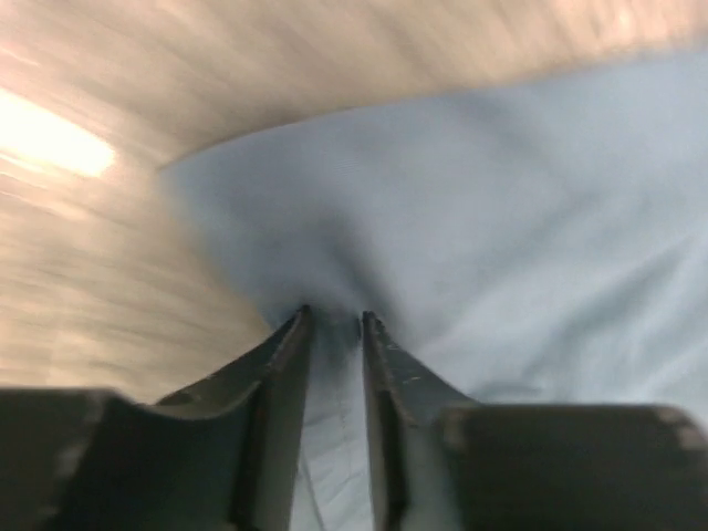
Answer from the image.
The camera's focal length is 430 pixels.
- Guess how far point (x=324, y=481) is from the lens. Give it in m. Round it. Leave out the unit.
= 0.20
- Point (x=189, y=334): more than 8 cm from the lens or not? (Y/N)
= Y
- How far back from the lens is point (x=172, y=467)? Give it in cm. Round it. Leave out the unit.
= 5
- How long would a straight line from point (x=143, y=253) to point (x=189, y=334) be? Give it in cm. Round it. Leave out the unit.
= 3
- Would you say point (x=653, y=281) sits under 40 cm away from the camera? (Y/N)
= Y
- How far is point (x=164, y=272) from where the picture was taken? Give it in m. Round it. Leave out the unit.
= 0.13
